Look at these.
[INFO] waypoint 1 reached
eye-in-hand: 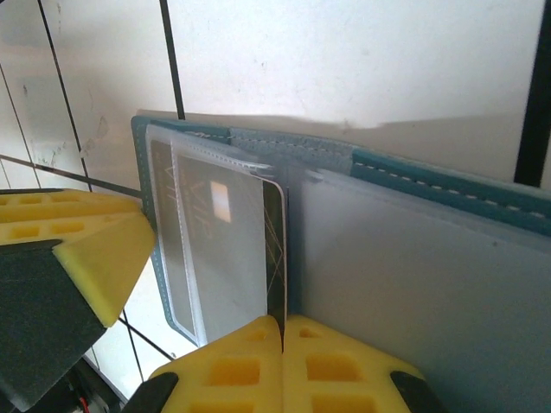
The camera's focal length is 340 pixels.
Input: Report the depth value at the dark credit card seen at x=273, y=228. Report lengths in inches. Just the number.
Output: 3.4
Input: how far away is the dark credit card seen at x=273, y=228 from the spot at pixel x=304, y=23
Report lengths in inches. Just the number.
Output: 1.9
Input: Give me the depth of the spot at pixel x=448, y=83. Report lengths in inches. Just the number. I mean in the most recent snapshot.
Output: 2.5
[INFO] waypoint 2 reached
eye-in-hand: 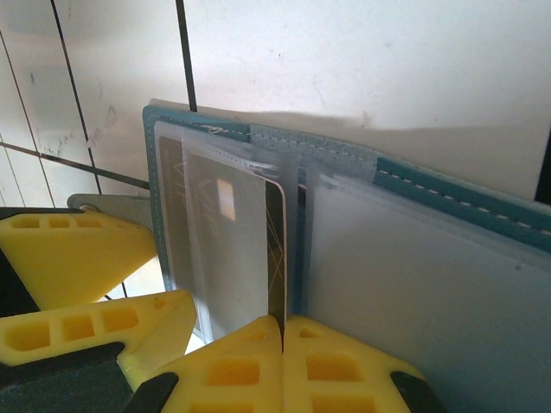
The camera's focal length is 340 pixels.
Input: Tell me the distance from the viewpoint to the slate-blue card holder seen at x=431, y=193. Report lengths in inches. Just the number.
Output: 2.7
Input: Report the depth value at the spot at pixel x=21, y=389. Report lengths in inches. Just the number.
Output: 3.1
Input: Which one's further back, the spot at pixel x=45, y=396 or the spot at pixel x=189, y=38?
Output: spot at pixel x=189, y=38
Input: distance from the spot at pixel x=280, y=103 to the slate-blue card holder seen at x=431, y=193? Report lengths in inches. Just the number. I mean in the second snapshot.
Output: 1.8
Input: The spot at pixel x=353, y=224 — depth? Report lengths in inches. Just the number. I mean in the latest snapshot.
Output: 3.2
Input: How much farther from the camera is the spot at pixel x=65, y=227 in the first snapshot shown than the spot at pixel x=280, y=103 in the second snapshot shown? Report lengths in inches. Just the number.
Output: 1.0
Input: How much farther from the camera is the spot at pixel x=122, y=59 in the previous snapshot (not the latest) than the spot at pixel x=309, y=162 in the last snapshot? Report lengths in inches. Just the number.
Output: 1.8
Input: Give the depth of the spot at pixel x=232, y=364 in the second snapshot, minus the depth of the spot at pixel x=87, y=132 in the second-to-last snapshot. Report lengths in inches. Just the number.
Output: -4.0
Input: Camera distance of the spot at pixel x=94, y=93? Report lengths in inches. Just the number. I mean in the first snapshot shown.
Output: 6.1
